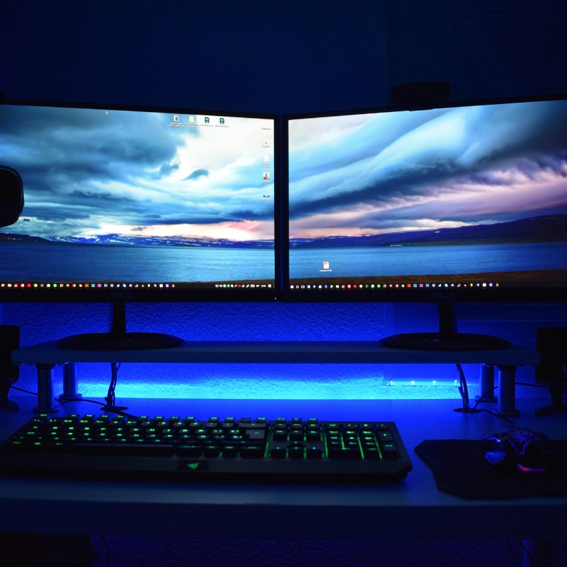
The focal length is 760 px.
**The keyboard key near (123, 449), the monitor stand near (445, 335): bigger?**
the monitor stand

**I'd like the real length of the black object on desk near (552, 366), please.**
13.6 centimeters

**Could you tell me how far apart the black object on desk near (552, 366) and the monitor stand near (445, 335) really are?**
18.4 centimeters

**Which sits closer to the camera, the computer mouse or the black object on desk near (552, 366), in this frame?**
the computer mouse

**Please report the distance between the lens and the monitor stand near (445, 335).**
117.6 centimeters

